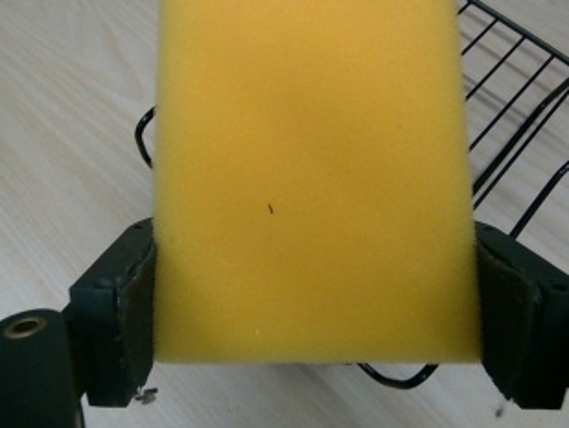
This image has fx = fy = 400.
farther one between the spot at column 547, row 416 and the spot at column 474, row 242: the spot at column 547, row 416
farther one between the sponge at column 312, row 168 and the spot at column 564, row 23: the spot at column 564, row 23
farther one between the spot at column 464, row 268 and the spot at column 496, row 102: the spot at column 496, row 102
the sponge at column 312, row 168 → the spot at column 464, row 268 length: 0.038 m
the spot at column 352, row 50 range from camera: 0.087 m
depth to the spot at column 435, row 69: 0.088 m
